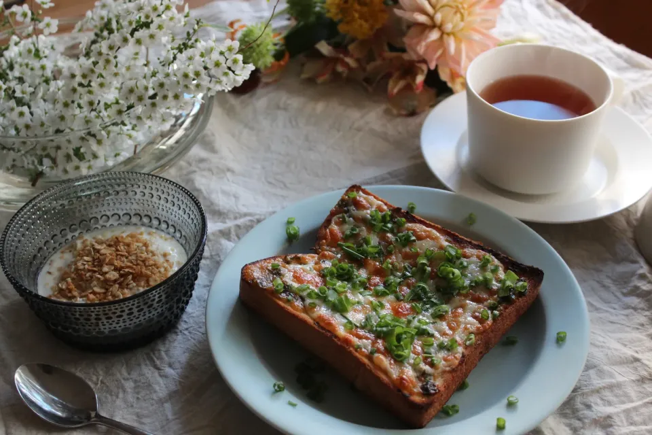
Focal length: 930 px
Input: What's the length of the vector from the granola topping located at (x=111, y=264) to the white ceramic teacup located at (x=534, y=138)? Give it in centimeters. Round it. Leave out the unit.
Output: 23
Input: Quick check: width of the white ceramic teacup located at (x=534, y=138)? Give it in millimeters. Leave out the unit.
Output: 83
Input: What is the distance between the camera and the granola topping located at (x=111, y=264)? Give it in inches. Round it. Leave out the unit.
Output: 18
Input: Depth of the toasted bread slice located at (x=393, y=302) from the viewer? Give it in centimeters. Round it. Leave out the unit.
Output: 45
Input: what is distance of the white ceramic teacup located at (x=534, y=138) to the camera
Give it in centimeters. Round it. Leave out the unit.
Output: 50
